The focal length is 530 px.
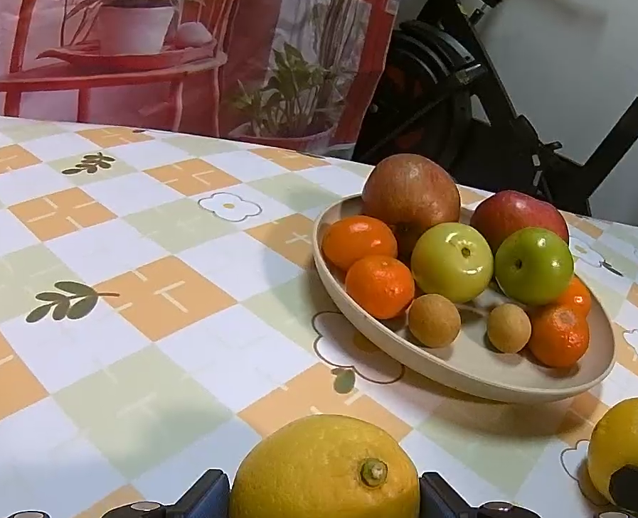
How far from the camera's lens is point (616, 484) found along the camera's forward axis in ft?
0.608

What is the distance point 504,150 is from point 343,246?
43.77 inches

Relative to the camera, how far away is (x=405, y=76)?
136.2 centimetres

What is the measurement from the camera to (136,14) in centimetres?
76.4

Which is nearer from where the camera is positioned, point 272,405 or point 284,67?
point 272,405

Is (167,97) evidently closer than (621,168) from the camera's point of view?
Yes

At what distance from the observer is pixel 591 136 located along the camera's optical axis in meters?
1.340

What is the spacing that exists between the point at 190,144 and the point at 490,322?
297 millimetres

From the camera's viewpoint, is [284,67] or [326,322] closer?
[326,322]

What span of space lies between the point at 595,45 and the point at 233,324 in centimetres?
144.6

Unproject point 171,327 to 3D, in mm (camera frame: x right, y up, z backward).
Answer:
(-71, -31, -247)

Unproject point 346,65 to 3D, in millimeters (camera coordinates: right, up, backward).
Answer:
(63, 469, -1224)

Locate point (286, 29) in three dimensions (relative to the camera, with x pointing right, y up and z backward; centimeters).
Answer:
(-6.5, 48.1, -103.4)

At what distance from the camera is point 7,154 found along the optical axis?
0.372m

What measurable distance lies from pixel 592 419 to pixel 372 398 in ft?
0.434

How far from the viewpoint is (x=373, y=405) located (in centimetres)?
23.4

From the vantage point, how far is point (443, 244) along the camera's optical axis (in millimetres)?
290

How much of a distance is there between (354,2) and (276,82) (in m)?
0.276

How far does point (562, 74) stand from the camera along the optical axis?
1350 mm

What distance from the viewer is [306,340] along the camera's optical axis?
26.2 centimetres

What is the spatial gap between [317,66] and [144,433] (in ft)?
3.596

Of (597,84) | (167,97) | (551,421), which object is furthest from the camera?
(597,84)

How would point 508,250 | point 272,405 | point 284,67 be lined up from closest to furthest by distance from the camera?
point 272,405 → point 508,250 → point 284,67
